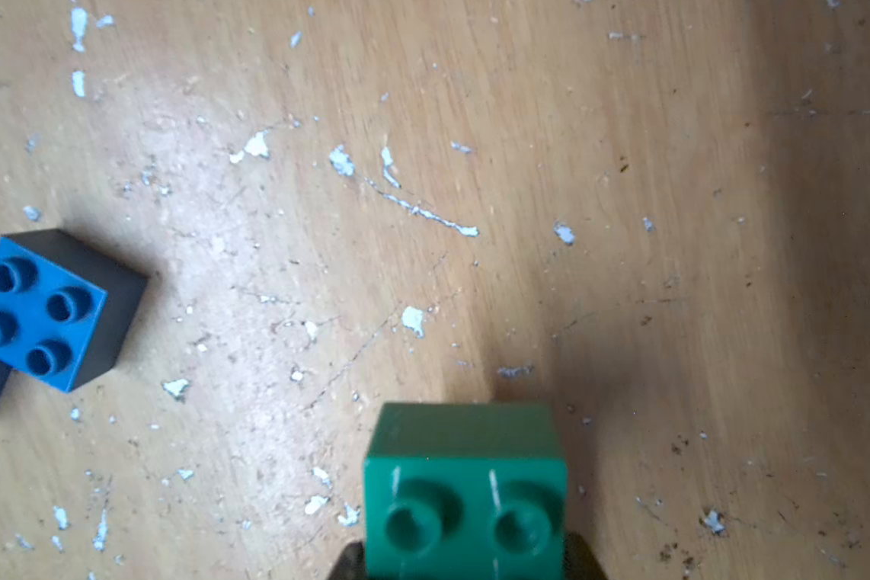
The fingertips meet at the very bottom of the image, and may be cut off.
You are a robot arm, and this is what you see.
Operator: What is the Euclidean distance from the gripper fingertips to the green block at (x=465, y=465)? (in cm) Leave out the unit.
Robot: 2.8
